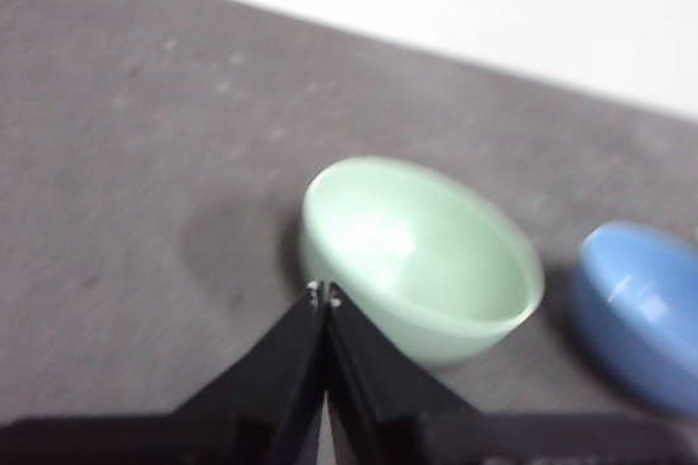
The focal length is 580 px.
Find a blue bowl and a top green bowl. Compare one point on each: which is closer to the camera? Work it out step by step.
Blue bowl: at (647, 294), depth ≈ 42.7 cm
Top green bowl: at (441, 271), depth ≈ 37.5 cm
Compare the depths: 37.5 < 42.7
Answer: top green bowl
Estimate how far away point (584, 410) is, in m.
0.34
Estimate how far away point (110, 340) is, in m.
0.27
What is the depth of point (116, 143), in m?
0.40
